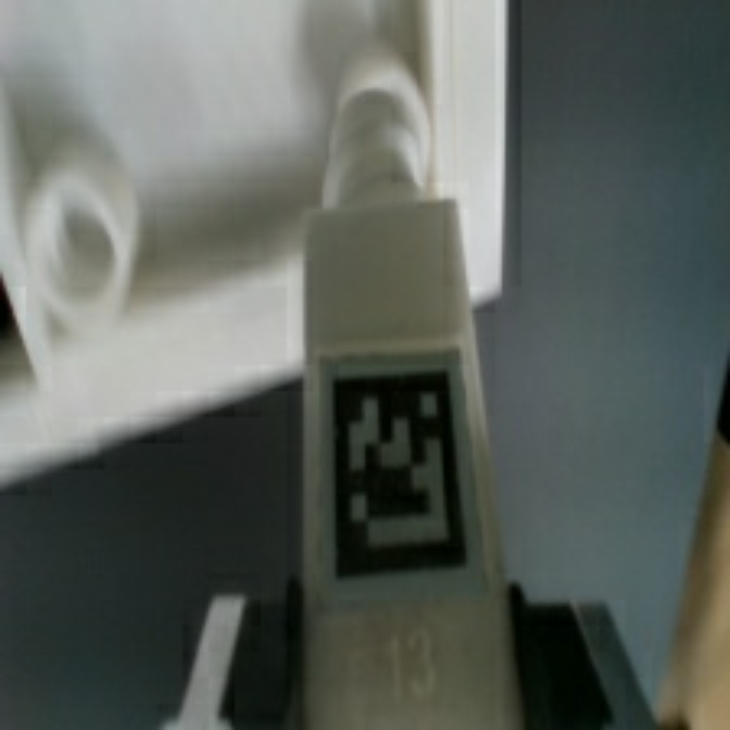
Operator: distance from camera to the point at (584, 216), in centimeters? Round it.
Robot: 25 cm.
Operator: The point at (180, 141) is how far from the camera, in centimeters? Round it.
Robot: 20 cm.
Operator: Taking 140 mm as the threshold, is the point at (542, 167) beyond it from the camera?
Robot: Yep.
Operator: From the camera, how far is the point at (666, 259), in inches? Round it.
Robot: 11 in.
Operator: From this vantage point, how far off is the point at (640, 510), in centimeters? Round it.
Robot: 32 cm.
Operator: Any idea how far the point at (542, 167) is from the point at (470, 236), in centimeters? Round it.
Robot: 5 cm.
